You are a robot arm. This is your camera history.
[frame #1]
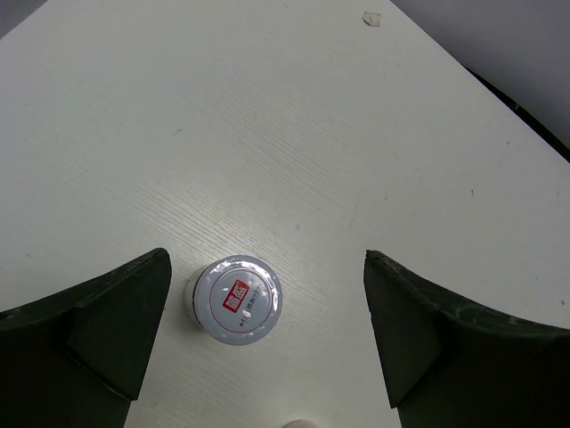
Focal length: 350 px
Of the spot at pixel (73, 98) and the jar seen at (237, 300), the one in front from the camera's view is the jar seen at (237, 300).
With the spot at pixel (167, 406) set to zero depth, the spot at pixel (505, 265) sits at 0.161 meters.
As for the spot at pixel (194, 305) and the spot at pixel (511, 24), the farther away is the spot at pixel (511, 24).
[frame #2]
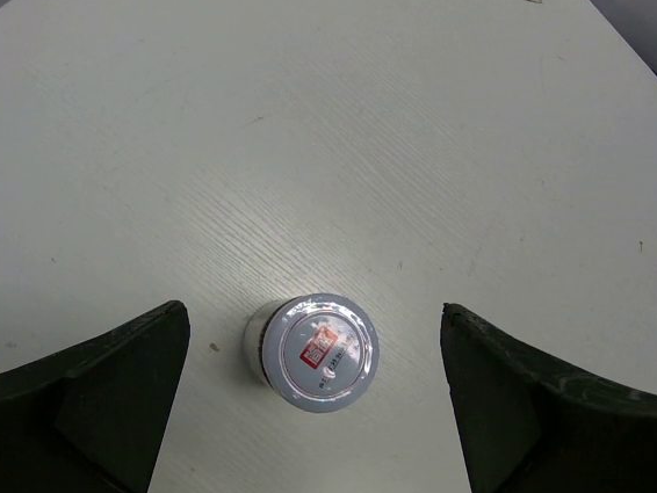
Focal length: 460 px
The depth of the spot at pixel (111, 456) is 0.098 meters.
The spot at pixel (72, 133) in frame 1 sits 0.311 meters from the camera.
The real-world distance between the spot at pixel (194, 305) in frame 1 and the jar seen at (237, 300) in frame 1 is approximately 0.029 meters.
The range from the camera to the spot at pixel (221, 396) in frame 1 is 0.311 meters.
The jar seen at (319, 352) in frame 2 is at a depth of 0.231 meters.
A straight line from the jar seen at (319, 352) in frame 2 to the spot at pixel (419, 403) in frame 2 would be 0.150 meters long.
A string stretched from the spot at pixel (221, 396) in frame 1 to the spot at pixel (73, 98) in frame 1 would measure 0.301 meters.
